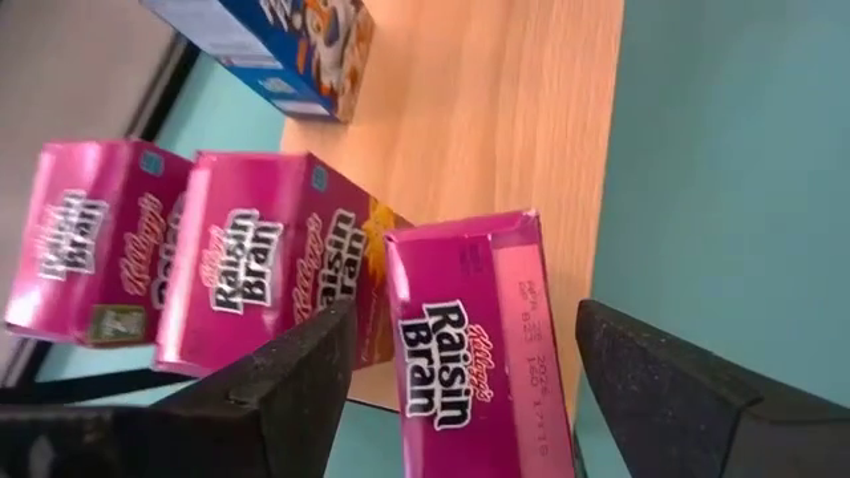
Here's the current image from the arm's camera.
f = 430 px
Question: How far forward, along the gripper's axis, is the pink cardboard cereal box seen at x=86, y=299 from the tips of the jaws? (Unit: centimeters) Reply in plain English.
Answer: Projected onto the approach axis, the distance from the fingertips to the pink cardboard cereal box seen at x=86, y=299 comes to 2.7 cm.

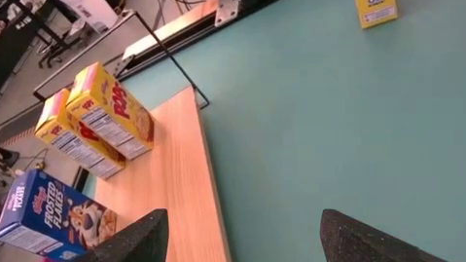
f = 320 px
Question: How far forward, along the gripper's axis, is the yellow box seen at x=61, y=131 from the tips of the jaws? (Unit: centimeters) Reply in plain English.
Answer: Projected onto the approach axis, the distance from the fingertips to the yellow box seen at x=61, y=131 comes to 29.7 cm.

